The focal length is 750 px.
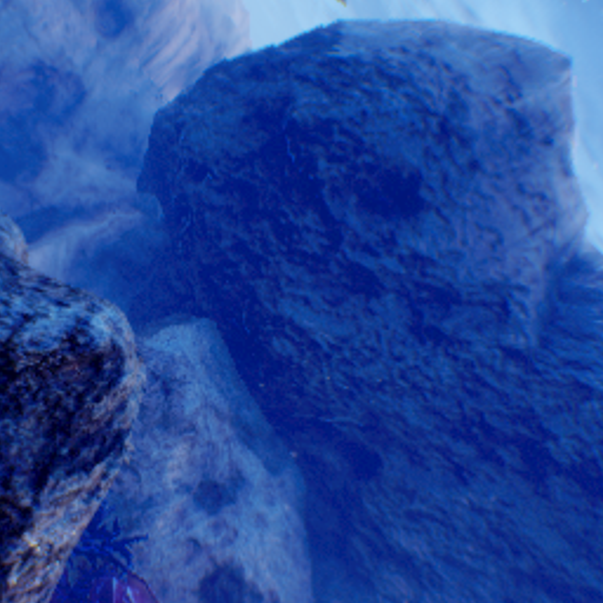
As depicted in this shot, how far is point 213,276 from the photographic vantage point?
23.7 feet

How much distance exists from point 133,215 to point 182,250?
0.84m

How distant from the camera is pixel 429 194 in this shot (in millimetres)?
6734

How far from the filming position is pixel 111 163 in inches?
377

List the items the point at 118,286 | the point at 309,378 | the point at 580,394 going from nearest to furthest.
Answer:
the point at 580,394 < the point at 309,378 < the point at 118,286

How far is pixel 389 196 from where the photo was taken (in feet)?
22.2

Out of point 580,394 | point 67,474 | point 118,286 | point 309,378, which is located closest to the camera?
point 67,474

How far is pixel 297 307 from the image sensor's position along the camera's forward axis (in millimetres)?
6682

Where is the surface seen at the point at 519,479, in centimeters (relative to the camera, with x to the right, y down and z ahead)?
(169, 147, 648)

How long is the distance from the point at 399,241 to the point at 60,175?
182 inches

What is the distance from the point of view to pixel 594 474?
6299 mm

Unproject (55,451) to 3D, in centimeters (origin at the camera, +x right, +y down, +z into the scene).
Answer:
(-86, 53, 249)

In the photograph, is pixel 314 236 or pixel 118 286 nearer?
pixel 314 236

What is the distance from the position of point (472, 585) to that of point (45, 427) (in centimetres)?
511

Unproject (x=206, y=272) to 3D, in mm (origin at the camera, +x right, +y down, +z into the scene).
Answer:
(-970, -266, 7306)

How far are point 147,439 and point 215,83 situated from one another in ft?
12.9

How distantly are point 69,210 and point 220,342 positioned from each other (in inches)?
118

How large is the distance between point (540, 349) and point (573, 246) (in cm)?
115

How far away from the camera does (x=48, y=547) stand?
8.45ft

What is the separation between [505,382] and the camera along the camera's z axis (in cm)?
646

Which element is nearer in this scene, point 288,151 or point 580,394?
point 580,394

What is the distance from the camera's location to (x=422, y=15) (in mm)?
26467

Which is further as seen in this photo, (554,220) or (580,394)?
(554,220)
